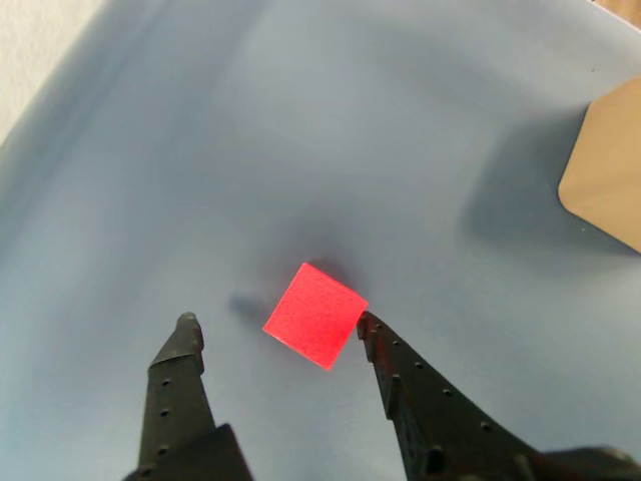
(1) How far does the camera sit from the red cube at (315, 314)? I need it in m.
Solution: 0.12 m
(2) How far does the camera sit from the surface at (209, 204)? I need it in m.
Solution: 0.14 m
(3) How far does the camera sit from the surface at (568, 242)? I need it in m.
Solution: 0.16 m
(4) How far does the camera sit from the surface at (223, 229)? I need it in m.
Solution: 0.14 m
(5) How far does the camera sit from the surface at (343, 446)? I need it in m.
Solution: 0.14 m
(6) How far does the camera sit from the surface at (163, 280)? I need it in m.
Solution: 0.13 m
